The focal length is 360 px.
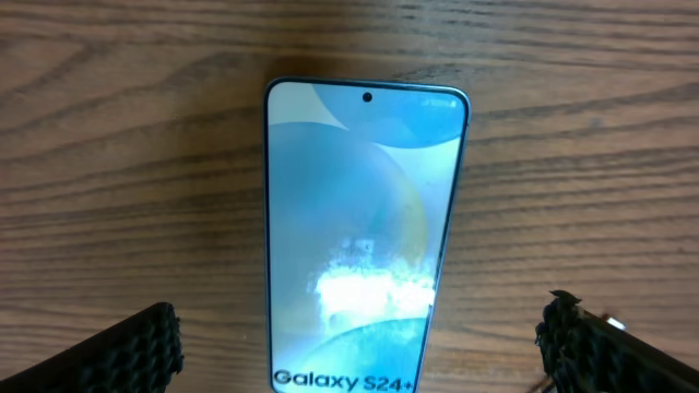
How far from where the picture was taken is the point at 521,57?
5.08 inches

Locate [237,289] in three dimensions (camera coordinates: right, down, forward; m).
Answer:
(-0.053, 0.044, 0.168)

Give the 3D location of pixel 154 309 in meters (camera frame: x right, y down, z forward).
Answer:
(-0.048, 0.028, 0.087)

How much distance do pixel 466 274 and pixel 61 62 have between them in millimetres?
185

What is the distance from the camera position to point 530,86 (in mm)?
133

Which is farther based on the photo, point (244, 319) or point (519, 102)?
point (244, 319)

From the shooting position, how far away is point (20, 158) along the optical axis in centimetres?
14.5

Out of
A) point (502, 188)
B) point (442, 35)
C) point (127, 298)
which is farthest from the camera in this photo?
point (127, 298)

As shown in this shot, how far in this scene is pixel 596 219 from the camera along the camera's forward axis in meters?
0.153

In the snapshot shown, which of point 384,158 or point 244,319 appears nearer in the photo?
point 384,158

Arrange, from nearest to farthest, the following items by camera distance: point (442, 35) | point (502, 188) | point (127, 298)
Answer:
point (442, 35) → point (502, 188) → point (127, 298)

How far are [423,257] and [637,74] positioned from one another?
0.346ft

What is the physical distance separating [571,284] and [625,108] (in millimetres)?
81

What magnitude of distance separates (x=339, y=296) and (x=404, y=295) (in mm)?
29

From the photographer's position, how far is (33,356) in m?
0.184

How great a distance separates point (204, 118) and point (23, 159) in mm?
80

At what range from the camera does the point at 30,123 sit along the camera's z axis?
0.139 m

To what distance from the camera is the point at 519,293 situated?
16.7cm

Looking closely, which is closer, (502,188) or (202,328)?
(502,188)

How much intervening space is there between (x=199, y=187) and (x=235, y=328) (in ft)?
0.245

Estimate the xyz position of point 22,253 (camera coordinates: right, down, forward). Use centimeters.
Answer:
(-15.0, 2.6, 16.1)

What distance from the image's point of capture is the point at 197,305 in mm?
171

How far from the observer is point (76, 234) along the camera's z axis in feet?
0.516
